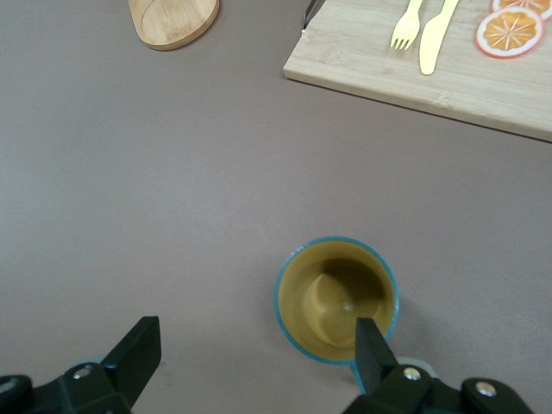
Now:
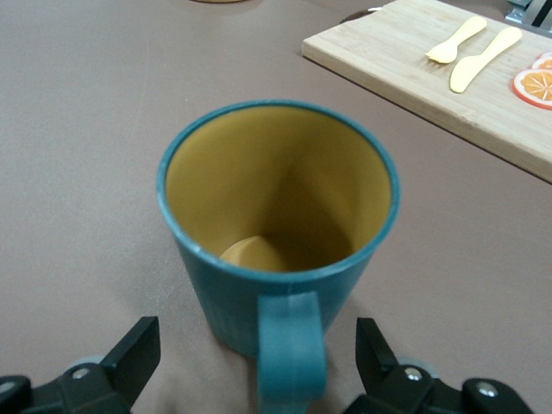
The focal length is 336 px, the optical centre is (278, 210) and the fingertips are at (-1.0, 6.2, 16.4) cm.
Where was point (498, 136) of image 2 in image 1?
[470, 112]
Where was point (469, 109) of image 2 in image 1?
[442, 92]
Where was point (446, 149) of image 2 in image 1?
[432, 135]
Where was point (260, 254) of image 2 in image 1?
[330, 287]
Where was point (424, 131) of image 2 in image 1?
[411, 122]
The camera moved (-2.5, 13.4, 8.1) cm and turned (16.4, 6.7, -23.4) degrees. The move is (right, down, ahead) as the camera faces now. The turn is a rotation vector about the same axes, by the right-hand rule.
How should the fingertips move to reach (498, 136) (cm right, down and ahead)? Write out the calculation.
Same point in image 1: (470, 112)
Lens distortion: small
Without the rotation = (470, 112) rotated by (-16.4, -6.7, 23.4) degrees = (423, 281)
Disparity in y = 281 - 136 = 145 px
Pixels from centre = 281 - 210 = 71 px
Depth = (focal length · move down - pixels from centre · move ahead) / disparity = (336 · 13.4 - 71 · 8.1) / 145 = (4502.4 - 575.1) / 145 = 3927.3 / 145 = 27.1 cm
Right of the camera ≈ 18.0 cm
Down from the camera ≈ -6.0 cm
From the fingertips = (right, down, depth) - fingertips = (18.0, -6.0, 27.1) - (-1.0, 6.2, 16.4) = (19.0, -12.2, 10.7) cm
Between the fingers? no
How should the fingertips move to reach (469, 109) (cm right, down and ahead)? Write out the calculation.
Same point in image 1: (442, 92)
Lens distortion: small
Without the rotation = (442, 92) rotated by (-16.4, -6.7, 23.4) degrees = (404, 254)
Disparity in y = 254 - 109 = 145 px
Pixels from centre = 254 - 210 = 44 px
Depth = (focal length · move down - pixels from centre · move ahead) / disparity = (336 · 13.4 - 44 · 8.1) / 145 = (4502.4 - 356.4) / 145 = 4146 / 145 = 28.6 cm
Right of the camera ≈ 16.5 cm
Down from the camera ≈ -8.7 cm
From the fingertips = (right, down, depth) - fingertips = (16.5, -8.7, 28.6) - (-1.0, 6.2, 16.4) = (17.5, -14.9, 12.2) cm
Between the fingers? no
